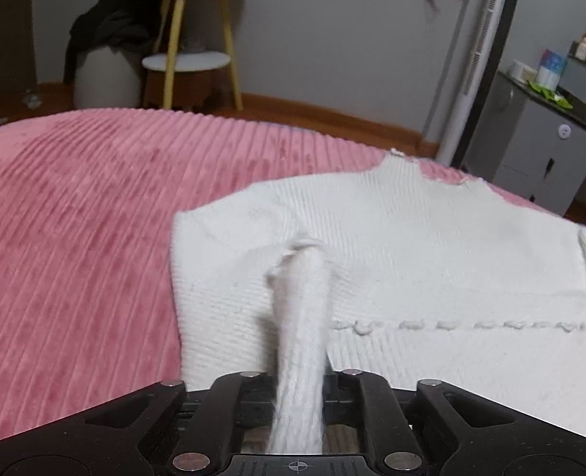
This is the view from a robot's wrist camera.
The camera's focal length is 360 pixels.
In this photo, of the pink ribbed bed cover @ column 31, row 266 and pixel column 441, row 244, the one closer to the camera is the pink ribbed bed cover @ column 31, row 266.
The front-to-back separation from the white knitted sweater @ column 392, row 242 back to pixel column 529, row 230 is 5 centimetres.
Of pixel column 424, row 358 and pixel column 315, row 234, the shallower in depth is pixel column 424, row 358.
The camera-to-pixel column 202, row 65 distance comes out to 137 centimetres.
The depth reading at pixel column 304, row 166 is 34 centimetres.
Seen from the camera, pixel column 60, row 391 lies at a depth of 15 centimetres.
